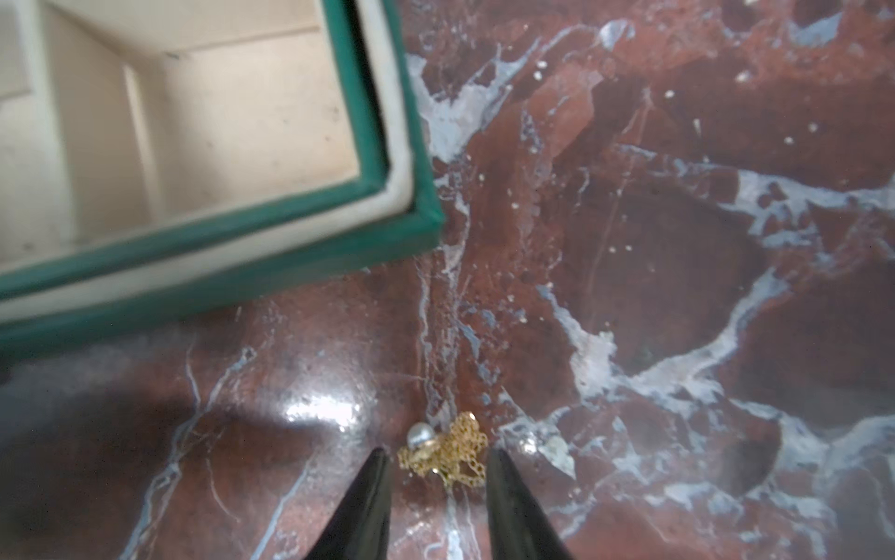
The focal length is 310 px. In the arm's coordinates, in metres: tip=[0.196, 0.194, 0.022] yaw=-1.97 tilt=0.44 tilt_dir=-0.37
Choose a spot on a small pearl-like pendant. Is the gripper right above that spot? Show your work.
Small pearl-like pendant: at (419, 435)
Going straight down, the gripper lands at: (440, 432)
Error right in the picture ≈ -0.007 m
Error up in the picture ≈ -0.001 m
Picture right, in the arm's axes = (cos(yaw), sin(yaw)) = (cos(-1.97), sin(-1.97)) = (-0.389, -0.921)
Picture up, in the arm's axes = (-sin(yaw), cos(yaw)) = (0.921, -0.389)
Move = error right × picture right + error up × picture up = -0.007 × (-0.389, -0.921) + (-0.001) × (0.921, -0.389) = (0.002, 0.007) m
Target = tip + move = (0.196, 0.194) + (0.002, 0.007) = (0.198, 0.201) m
Distance to move = √(0.002² + 0.007²) = 0.007 m
Lined up (within 0.02 m)? 0.007 < 0.02, so yes
